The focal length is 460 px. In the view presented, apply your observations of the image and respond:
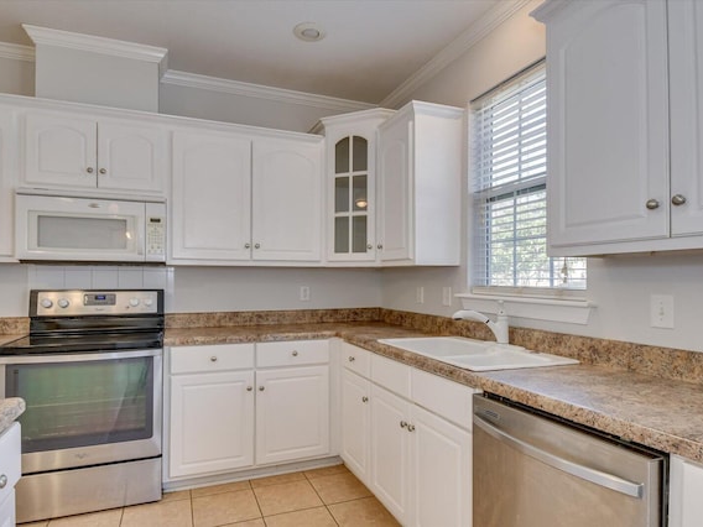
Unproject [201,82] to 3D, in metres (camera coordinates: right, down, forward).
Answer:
(-1.06, -1.27, 3.25)

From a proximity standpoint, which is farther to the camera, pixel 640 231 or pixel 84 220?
pixel 84 220

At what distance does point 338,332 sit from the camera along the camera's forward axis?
2.88 meters

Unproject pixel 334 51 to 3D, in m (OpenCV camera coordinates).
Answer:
(-0.10, -1.31, 2.84)

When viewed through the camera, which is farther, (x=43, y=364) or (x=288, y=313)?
(x=288, y=313)

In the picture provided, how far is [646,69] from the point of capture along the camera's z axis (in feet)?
4.32

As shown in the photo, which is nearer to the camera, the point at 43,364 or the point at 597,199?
the point at 597,199

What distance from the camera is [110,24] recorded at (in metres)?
2.57

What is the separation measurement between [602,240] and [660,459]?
0.69 meters

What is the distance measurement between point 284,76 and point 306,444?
2443mm

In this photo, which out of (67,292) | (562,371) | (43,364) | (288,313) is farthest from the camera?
(288,313)

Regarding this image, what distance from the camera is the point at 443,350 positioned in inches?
96.3

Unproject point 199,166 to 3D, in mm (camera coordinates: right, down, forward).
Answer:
(-932, -597, 2847)

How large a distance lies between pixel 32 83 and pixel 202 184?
48.8 inches

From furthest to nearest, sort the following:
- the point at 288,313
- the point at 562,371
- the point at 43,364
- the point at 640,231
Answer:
1. the point at 288,313
2. the point at 43,364
3. the point at 562,371
4. the point at 640,231

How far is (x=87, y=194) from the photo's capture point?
258cm

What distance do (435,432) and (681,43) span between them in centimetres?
150

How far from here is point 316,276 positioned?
3.47 metres

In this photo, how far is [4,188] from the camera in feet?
8.14

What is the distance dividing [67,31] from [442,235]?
2.43m

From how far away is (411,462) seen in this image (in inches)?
78.9

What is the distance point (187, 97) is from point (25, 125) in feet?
3.44

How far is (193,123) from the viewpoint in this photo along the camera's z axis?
9.28 ft
